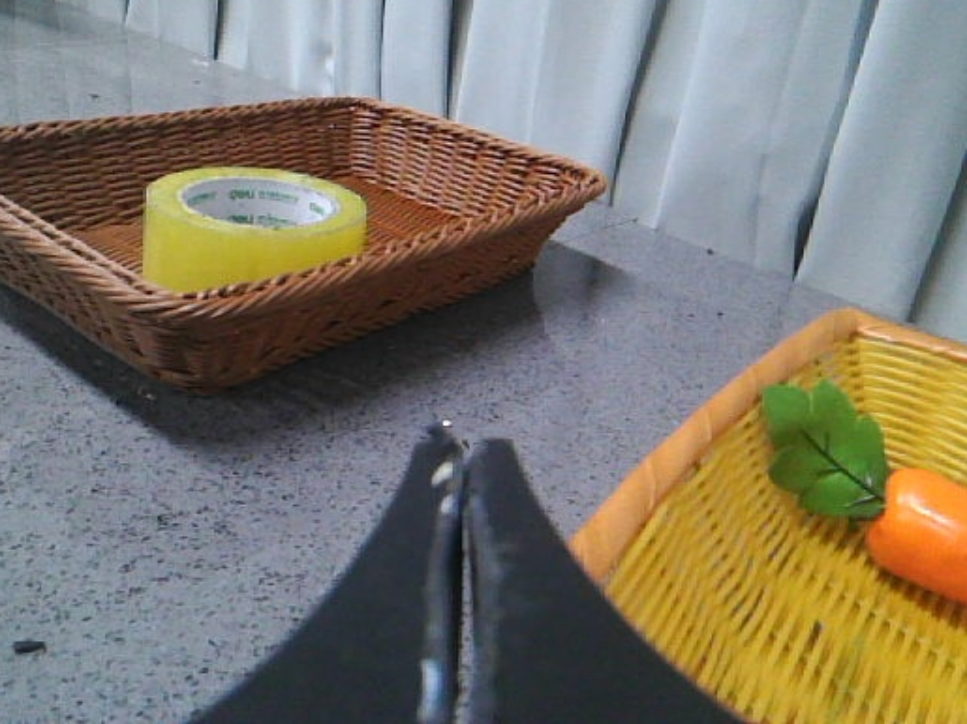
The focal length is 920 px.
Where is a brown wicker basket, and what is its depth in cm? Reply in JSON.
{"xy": [14, 171], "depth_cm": 50.4}
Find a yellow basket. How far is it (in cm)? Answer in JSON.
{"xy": [761, 593], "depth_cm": 32.1}
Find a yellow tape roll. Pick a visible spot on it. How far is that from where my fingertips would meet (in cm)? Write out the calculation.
Where the fingertips would meet: at (470, 503), depth ≈ 11.7 cm
Yellow tape roll: at (222, 226), depth ≈ 42.5 cm
Forward = object depth - fingertip depth = 42.5 - 11.7 = 30.8 cm
Right of the fingertips ≈ -11.3 cm
Down from the fingertips ≈ -4.5 cm
Straight-line distance = √(forward² + right² + down²) = √(30.8² + (-11.3)² + (-4.5)²) = 33.1 cm
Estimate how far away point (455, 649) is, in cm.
7.7
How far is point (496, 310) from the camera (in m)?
0.535
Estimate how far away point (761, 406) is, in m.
0.348
